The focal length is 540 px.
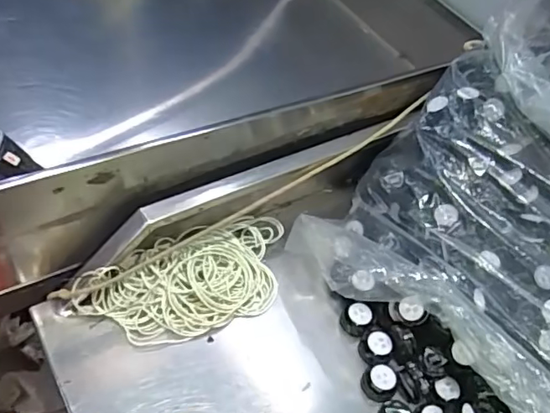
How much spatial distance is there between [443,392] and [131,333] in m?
0.248

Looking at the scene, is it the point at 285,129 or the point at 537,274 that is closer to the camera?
the point at 537,274

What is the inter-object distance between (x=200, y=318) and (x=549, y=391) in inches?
10.51

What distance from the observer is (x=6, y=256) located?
396 mm

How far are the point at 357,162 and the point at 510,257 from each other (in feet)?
0.607

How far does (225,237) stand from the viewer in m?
0.477

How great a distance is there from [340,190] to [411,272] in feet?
0.501

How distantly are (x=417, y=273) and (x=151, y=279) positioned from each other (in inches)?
8.47

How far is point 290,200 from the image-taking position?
0.533 m

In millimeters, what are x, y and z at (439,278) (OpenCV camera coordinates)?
(131, 57, 421)

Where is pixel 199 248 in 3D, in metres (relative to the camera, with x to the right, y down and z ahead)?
(-0.064, 0.036, 0.459)

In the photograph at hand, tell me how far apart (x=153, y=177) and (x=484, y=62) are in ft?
1.029

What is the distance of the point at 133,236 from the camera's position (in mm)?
417

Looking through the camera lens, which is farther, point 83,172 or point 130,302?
point 130,302

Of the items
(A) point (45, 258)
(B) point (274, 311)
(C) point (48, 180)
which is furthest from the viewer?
(B) point (274, 311)

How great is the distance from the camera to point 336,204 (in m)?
0.561

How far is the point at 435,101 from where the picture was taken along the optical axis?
1.574 feet

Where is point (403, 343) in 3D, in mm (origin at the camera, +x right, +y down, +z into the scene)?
(102, 109, 421)

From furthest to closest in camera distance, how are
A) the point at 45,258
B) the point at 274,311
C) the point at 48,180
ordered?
the point at 274,311
the point at 45,258
the point at 48,180

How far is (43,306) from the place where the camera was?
1.408ft

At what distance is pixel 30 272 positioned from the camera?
0.422 metres

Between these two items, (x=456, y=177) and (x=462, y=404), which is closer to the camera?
(x=462, y=404)

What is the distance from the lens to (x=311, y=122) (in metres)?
0.485
